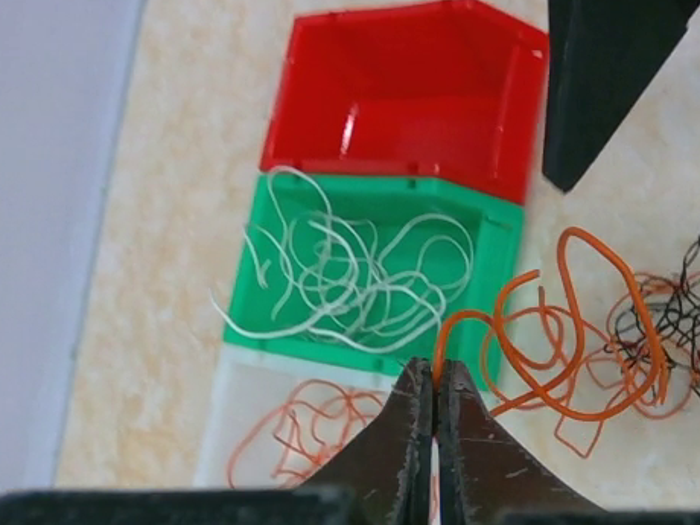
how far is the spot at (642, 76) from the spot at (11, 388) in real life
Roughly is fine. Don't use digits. sixty-two centimetres
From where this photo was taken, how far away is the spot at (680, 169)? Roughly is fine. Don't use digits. forty centimetres
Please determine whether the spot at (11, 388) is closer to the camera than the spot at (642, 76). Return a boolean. false
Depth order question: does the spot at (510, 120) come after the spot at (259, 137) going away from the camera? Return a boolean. false
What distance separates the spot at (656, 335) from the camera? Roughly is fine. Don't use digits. thirty-eight centimetres
